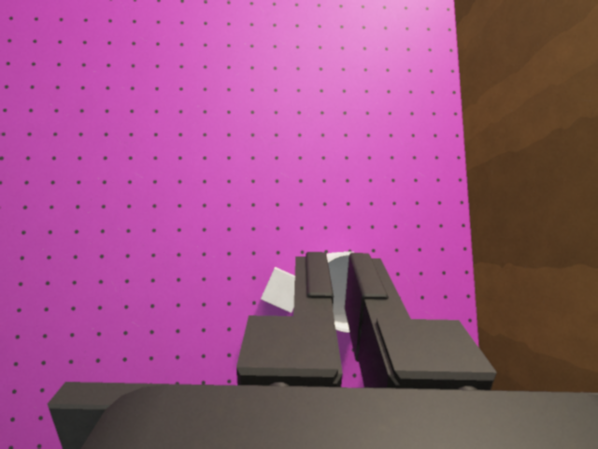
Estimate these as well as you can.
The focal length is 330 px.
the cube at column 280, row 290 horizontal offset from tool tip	3.6 centimeters left
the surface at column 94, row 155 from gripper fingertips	44.3 centimeters
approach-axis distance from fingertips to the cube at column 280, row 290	23.9 centimeters
